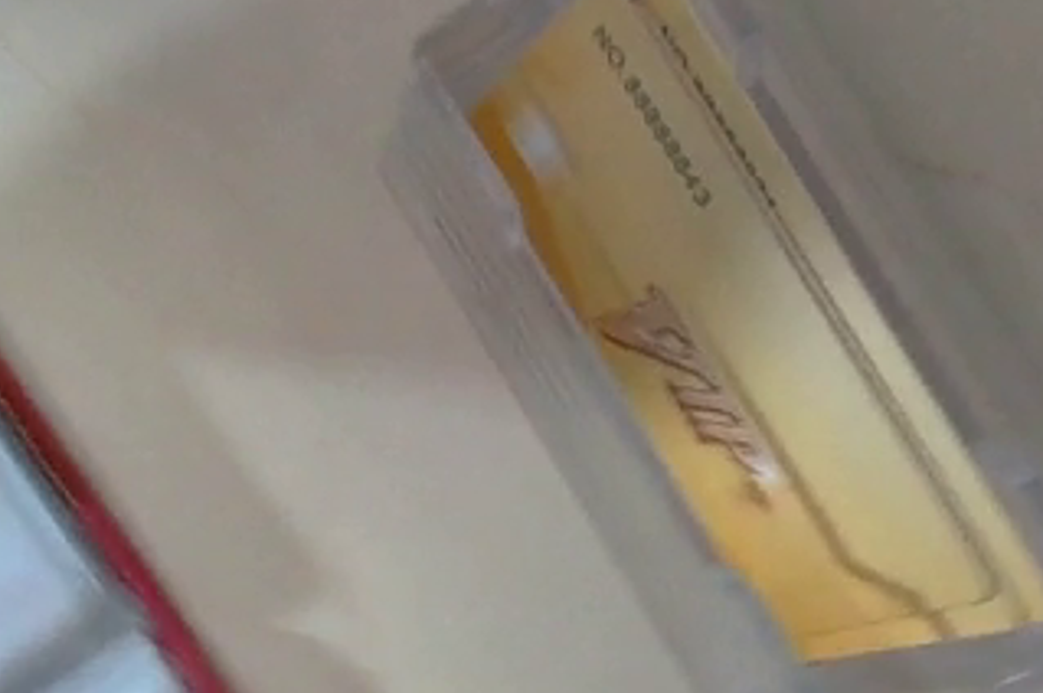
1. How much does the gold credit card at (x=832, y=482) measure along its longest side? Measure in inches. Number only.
3.4
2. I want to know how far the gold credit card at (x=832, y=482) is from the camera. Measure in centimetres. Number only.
15.6
